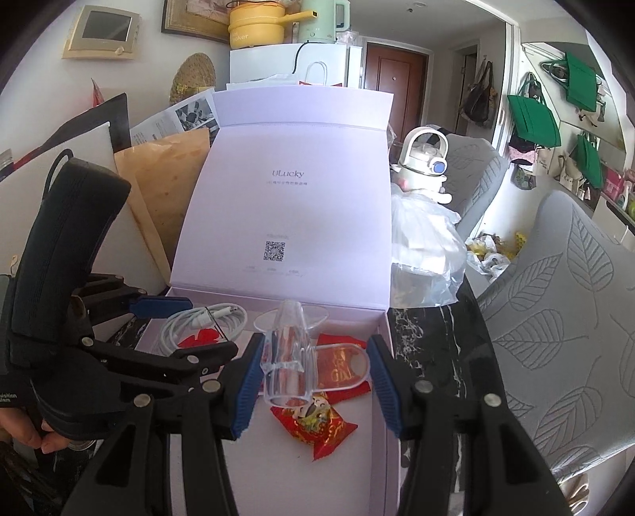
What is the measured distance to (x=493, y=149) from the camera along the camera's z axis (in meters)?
0.409

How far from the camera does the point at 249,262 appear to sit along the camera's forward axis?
0.746 ft

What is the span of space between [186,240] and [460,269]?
30.3 centimetres

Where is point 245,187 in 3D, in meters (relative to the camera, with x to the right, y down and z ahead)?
(-0.076, -0.095, 0.246)

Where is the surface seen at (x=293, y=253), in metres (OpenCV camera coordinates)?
(-0.021, -0.020, 0.228)

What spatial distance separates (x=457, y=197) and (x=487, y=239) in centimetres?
160.1

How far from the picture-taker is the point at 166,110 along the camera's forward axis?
368 mm

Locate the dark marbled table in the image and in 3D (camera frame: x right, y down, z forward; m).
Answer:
(433, 349), at (0.136, 0.087, 0.250)

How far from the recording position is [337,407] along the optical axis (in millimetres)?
198

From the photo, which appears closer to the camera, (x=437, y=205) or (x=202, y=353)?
(x=202, y=353)

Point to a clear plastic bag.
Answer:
[427, 254]

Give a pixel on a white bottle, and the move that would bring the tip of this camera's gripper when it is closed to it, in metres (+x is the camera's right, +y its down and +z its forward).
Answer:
(425, 163), offset (0.184, -0.226, 0.224)

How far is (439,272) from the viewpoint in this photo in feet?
0.727

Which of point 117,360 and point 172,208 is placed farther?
point 172,208

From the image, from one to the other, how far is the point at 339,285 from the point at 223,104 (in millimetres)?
268

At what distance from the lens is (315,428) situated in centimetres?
16.2

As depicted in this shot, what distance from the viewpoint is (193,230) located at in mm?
237

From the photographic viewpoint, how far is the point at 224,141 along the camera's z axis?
264 millimetres

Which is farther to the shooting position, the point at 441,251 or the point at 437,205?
the point at 437,205

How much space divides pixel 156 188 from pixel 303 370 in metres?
0.283
